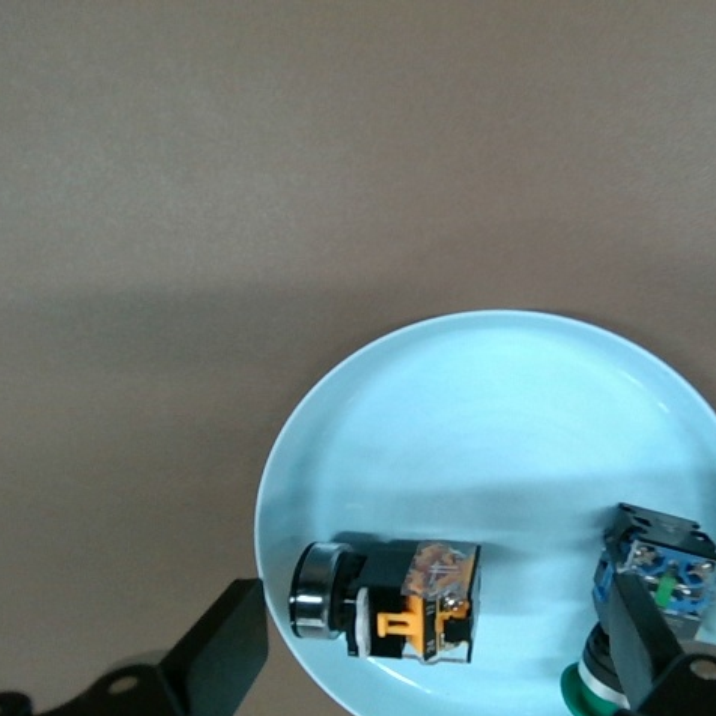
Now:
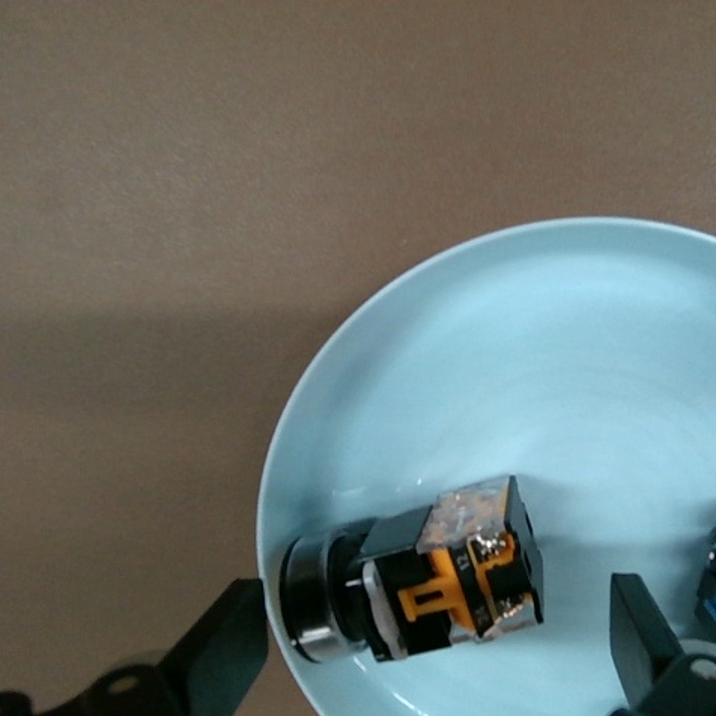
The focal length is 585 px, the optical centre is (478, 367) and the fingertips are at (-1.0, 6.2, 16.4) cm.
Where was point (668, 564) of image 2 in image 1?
[570, 556]
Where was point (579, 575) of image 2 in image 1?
[505, 567]
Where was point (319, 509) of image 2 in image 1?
[306, 508]
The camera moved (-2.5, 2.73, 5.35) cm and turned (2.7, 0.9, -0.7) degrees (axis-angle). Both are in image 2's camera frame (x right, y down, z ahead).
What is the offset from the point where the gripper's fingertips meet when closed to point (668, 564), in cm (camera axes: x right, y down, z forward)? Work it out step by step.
Same point in image 1: (570, 556)
Lens distortion: small
Without the rotation = (570, 556) rotated by (-2.7, -0.9, 0.7) degrees = (560, 588)
Disparity in x = 560 - 668 = -108 px
Pixels from centre = 560 - 478 = 82 px
Depth = (focal length * move right - pixels from centre * move ahead) / disparity = (585 * (-2.5) - 82 * 5.35) / (-108) = (-1462.5 - 438.7) / (-108) = -1901.2 / (-108) = 17.6 cm
Right of the camera = (x - centre x) * depth / focal length = (668 - 478) * 17.6 / 585 = 5.7 cm
Down from the camera = (y - centre y) * depth / focal length = (564 - 367) * 17.6 / 585 = 5.9 cm
Offset = (right, down, depth) - fingertips = (5.7, 5.9, 17.6) - (-1.0, 6.2, 16.4) = (6.7, -0.3, 1.2) cm
Would the fingertips close on that exact spot? no
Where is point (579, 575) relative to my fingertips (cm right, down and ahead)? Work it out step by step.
Same point in image 1: (505, 567)
Lens distortion: small
Without the rotation = (505, 567) rotated by (-2.7, -0.9, 0.7) degrees = (494, 598)
Disparity in x = 494 - 579 = -85 px
Pixels from centre = 494 - 478 = 16 px
Depth = (focal length * move right - pixels from centre * move ahead) / disparity = (585 * (-2.5) - 16 * 5.35) / (-85) = (-1462.5 - 85.6) / (-85) = -1548.1 / (-85) = 18.2 cm
Right of the camera = (x - centre x) * depth / focal length = (579 - 478) * 18.2 / 585 = 3.1 cm
Down from the camera = (y - centre y) * depth / focal length = (575 - 367) * 18.2 / 585 = 6.5 cm
Offset = (right, down, depth) - fingertips = (3.1, 6.5, 18.2) - (-1.0, 6.2, 16.4) = (4.1, 0.3, 1.8) cm
Would the fingertips close on that exact spot? no
